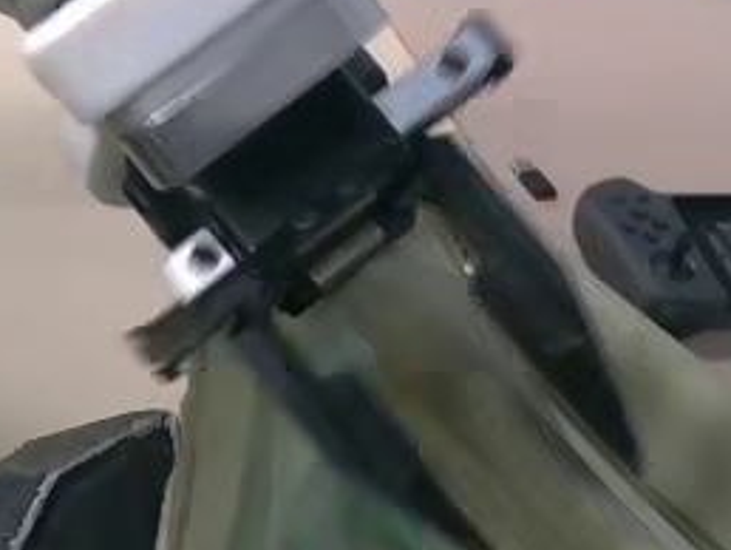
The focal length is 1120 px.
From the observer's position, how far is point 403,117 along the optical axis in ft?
0.74

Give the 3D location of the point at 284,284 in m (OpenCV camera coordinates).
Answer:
(-0.016, 0.002, 0.229)

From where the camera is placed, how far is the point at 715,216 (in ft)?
1.77

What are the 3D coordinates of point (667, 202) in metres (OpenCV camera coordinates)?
(0.144, -0.034, 0.528)

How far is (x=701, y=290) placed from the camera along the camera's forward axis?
0.49 meters

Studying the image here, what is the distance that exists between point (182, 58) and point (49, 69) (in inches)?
0.88

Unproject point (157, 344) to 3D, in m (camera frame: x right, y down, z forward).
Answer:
(-0.040, 0.014, 0.224)

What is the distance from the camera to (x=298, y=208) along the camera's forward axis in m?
0.22

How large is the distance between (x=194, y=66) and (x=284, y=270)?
0.153ft

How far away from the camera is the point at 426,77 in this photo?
0.23m

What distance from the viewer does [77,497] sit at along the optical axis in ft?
0.26

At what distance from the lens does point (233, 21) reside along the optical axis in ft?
0.64

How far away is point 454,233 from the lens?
245 mm

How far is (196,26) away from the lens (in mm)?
193
